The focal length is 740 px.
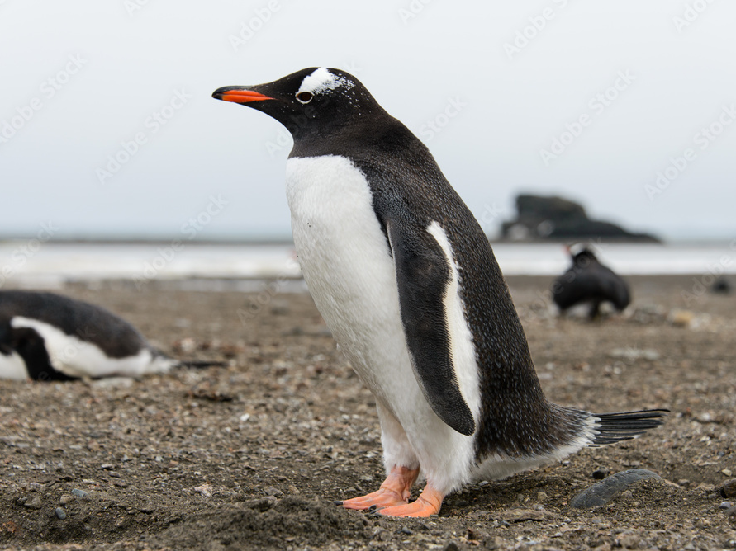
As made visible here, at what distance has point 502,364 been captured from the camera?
2.87 meters

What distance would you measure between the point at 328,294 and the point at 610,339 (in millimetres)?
5300

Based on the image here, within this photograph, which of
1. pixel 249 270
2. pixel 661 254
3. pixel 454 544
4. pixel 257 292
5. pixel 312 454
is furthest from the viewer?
pixel 661 254

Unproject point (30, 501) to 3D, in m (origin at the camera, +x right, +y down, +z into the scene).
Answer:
(-1.22, 0.82, 2.67)

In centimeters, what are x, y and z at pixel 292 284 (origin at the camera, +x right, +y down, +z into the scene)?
(-168, 19, 1661)

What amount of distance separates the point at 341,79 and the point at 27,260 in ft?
68.7

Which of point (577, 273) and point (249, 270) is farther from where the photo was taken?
point (249, 270)

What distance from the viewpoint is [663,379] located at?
17.4 feet

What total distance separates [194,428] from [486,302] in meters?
1.87

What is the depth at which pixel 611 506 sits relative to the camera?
2768 millimetres

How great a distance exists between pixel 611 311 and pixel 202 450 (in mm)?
7448

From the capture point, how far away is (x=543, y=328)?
8.83 m

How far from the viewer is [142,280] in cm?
1644

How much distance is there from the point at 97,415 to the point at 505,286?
2.43 m

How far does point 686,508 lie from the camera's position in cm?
272

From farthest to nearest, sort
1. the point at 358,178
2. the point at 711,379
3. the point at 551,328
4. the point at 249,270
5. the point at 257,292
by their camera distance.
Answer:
the point at 249,270
the point at 257,292
the point at 551,328
the point at 711,379
the point at 358,178

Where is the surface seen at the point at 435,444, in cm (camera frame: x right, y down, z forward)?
(26, 64, 281)

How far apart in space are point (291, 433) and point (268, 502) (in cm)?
148

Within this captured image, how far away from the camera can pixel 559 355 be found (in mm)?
6312

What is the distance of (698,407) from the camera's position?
4401 mm

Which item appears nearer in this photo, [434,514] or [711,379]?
[434,514]

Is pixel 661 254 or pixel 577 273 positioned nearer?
pixel 577 273

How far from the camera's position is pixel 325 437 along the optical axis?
389cm
